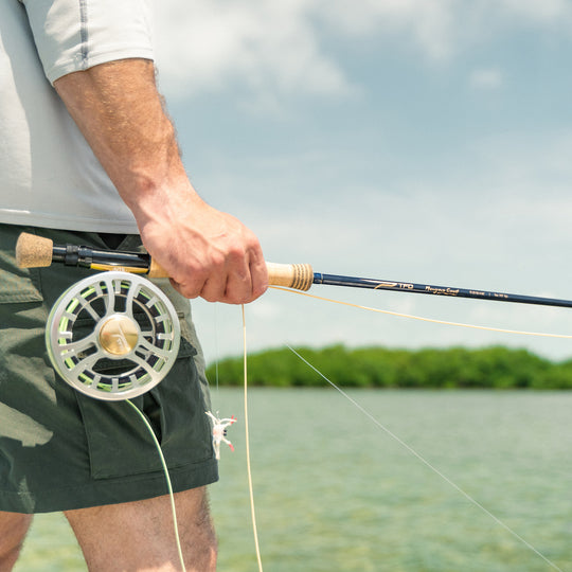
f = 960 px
How far would I have to move to get from the silver reel @ (112, 336) to the cork rod grip @ (274, 273) in a straight line?
approximately 15.2 centimeters

Which object, the fly fishing lure or the point at (129, 69), has more distance to the camera?
the fly fishing lure

Depth reading at the cargo pocket @ (165, 419)?
approximately 76.8 centimeters

What's the 3D distance the fly fishing lure @ (220, 432) to the point at (142, 32)?
approximately 34.6 centimeters

i need the depth for the cork rod grip
approximately 80.9 centimeters

